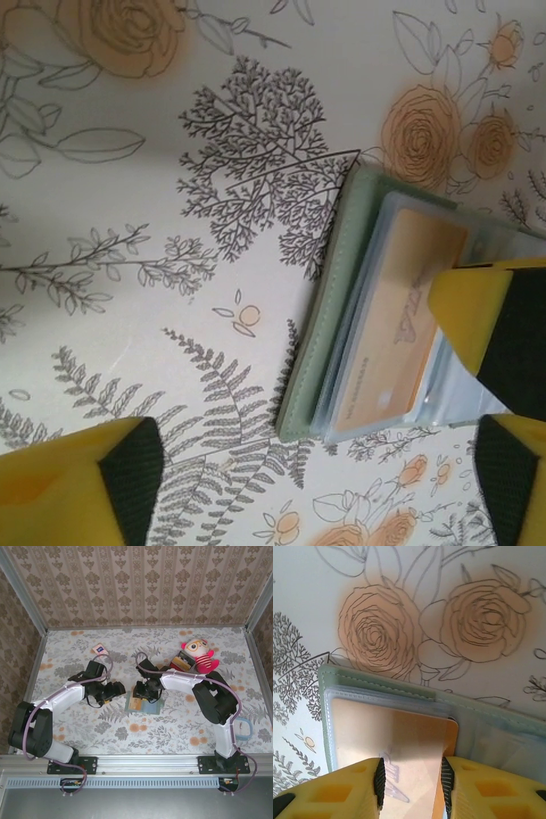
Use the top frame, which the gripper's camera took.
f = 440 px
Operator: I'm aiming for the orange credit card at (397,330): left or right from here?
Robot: right
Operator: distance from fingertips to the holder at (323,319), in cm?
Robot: 7
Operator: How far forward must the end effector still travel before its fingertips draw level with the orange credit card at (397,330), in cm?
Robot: 8
